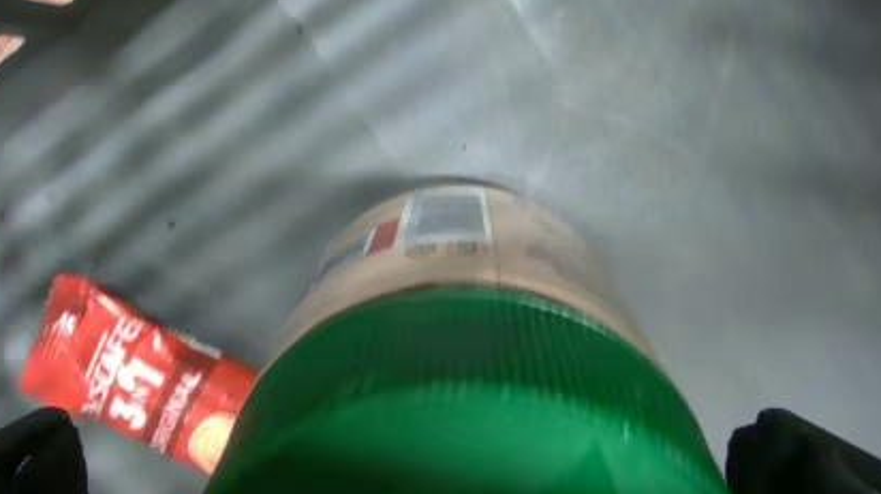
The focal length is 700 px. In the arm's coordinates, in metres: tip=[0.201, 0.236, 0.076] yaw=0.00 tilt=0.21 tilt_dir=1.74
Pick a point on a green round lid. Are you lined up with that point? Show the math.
Green round lid: at (469, 443)
Spot straight below the gripper: (421, 283)
Error right in the picture: about 0.007 m
Error up in the picture: about 0.016 m (as if seen from straight overhead; perspective puts the point's pixel below the landing spot)
Picture right, in the arm's axes = (cos(yaw), sin(yaw)) = (cos(0.00), sin(0.00)) = (1.000, 0.000)
Picture up, in the arm's axes = (-sin(yaw), cos(yaw)) = (0.000, 1.000)
Move = error right * picture right + error up * picture up = 0.007 * (1.000, 0.000) + 0.016 * (0.000, 1.000) = (0.007, 0.016) m
Target = tip + move = (0.201, 0.236) + (0.007, 0.016) = (0.208, 0.252) m
Distance to move = sqrt(0.007^2 + 0.016^2) = 0.017 m
Lined up (within 0.02 m)? 0.017 < 0.02, so yes
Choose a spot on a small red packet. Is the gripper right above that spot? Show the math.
Small red packet: at (122, 371)
Spot straight below the gripper: (421, 283)
Error right in the picture: about -0.066 m
Error up in the picture: about -0.020 m
Picture right, in the arm's axes = (cos(yaw), sin(yaw)) = (cos(0.00), sin(0.00)) = (1.000, 0.000)
Picture up, in the arm's axes = (-sin(yaw), cos(yaw)) = (0.000, 1.000)
Move = error right * picture right + error up * picture up = -0.066 * (1.000, 0.000) + (-0.020) * (0.000, 1.000) = (-0.066, -0.020) m
Target = tip + move = (0.201, 0.236) + (-0.066, -0.020) = (0.135, 0.216) m
Distance to move = sqrt((-0.066)^2 + (-0.020)^2) = 0.069 m
Lined up (within 0.02 m)? 0.069 >= 0.02, so no
